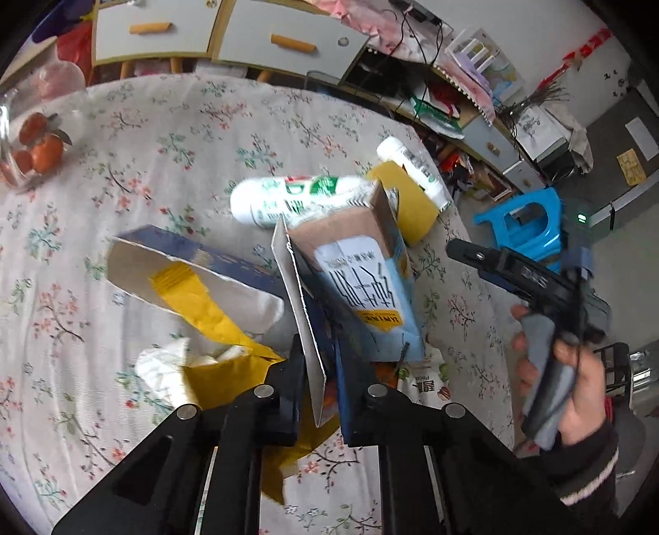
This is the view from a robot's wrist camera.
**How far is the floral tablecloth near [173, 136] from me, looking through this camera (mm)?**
179

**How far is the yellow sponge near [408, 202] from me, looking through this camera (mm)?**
241

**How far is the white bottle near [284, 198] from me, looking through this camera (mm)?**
154

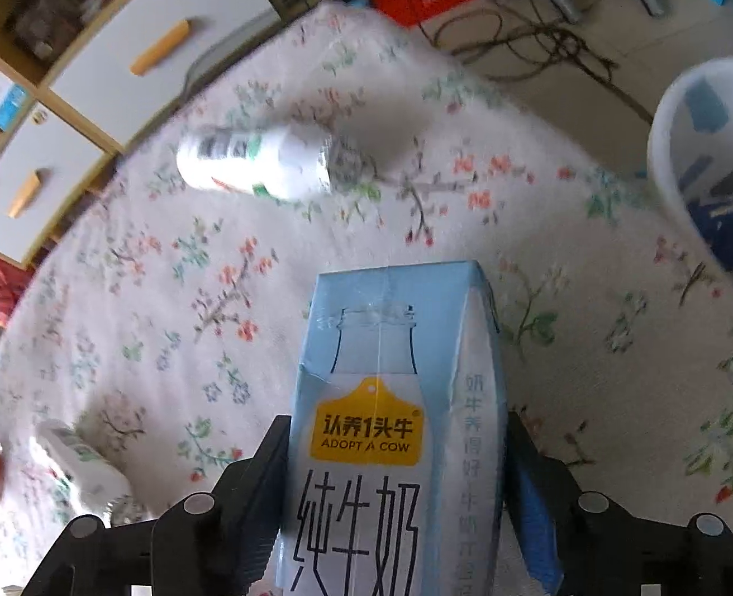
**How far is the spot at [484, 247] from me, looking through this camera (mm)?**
129

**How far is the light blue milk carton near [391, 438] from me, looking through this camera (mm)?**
80

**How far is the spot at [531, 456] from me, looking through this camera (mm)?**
79

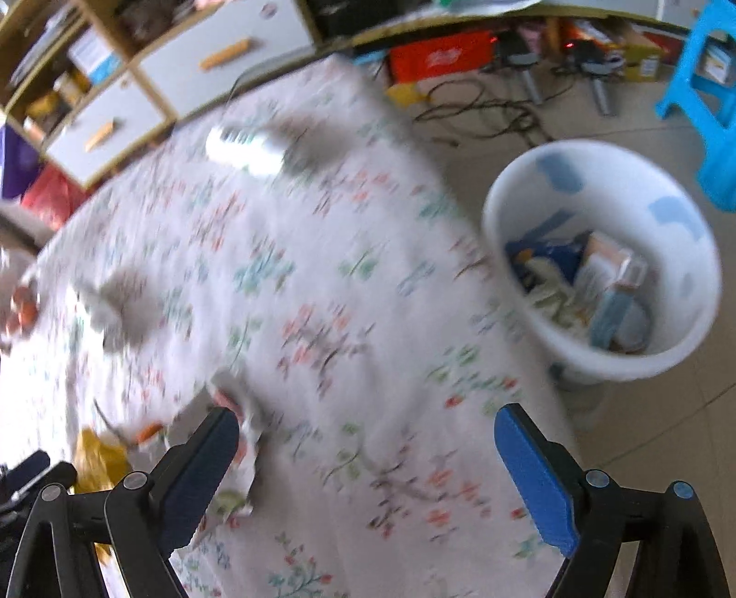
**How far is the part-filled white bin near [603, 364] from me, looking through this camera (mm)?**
137

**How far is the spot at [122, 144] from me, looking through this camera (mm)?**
584

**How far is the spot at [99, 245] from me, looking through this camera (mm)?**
281

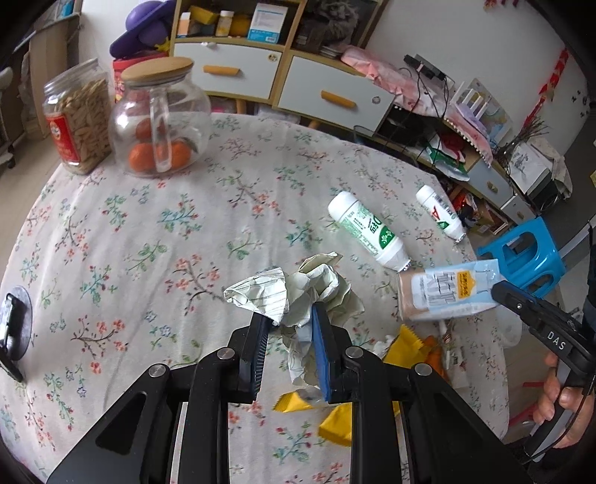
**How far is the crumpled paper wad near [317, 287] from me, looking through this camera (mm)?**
120

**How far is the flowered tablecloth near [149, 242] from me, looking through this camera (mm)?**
183

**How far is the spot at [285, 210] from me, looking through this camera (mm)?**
249

